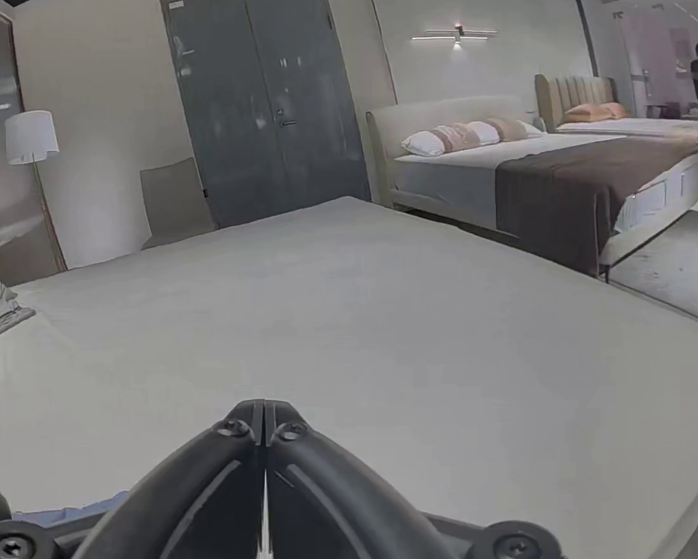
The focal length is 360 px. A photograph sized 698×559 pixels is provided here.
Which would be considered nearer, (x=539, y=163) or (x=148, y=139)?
(x=539, y=163)

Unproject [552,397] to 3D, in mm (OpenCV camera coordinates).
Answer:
(217, 124, 336)

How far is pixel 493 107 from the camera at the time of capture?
3.253 meters

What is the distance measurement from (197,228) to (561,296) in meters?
1.953

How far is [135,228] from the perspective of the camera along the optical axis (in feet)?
8.385

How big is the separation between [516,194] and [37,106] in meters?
3.516

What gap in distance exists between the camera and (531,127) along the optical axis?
3.056m

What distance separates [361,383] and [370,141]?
3.005m

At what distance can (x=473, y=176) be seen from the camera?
2.033 m

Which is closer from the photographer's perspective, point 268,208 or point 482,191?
point 482,191

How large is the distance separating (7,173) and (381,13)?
3446 mm

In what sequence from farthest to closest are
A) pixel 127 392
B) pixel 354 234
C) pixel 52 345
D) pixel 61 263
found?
pixel 61 263
pixel 354 234
pixel 52 345
pixel 127 392

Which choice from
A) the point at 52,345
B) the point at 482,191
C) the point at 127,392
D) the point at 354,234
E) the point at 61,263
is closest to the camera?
the point at 127,392

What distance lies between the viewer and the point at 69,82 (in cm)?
198.2

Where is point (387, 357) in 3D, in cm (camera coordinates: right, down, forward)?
(5.0, 9.8, 45.6)

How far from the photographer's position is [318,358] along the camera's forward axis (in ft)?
1.550

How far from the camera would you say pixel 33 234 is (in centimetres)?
192.0

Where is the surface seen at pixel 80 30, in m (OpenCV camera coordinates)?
(-2.108, -2.047, 1.872)

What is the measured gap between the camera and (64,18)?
176.9 cm

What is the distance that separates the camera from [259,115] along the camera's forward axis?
2699 mm

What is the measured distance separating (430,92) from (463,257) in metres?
3.057

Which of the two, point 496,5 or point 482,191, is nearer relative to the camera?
point 482,191

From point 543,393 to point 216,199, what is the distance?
2866 mm
